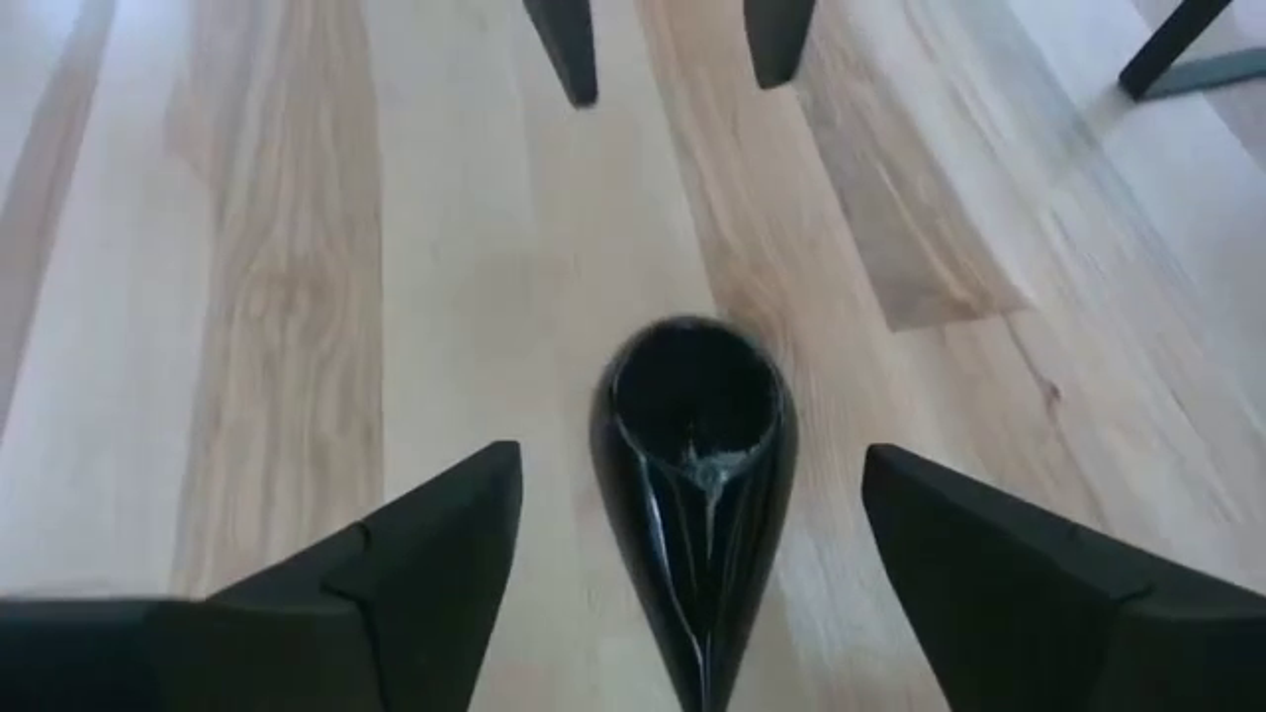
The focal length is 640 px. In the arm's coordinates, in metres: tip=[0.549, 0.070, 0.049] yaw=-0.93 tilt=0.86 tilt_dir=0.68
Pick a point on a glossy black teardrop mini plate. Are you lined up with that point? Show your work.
Glossy black teardrop mini plate: pixel (693, 465)
Where the gripper would land if lowered straight down: (691, 502)
Error right in the picture ≈ 0.000 m
Error up in the picture ≈ 0.007 m
Picture right, in the arm's axes = (cos(yaw), sin(yaw)) = (cos(-0.93), sin(-0.93)) = (0.598, -0.802)
Picture up, in the arm's axes = (-sin(yaw), cos(yaw)) = (0.802, 0.598)
Move = error right · picture right + error up · picture up = 0.000 · (0.598, -0.802) + 0.007 · (0.802, 0.598) = (0.006, 0.004) m
New position = tip + move = (0.549, 0.070) + (0.006, 0.004) = (0.555, 0.074) m
Length of the move = √(0.006² + 0.004²) = 0.007 m
Lined up (within 0.02 m)? 0.007 < 0.02, so yes
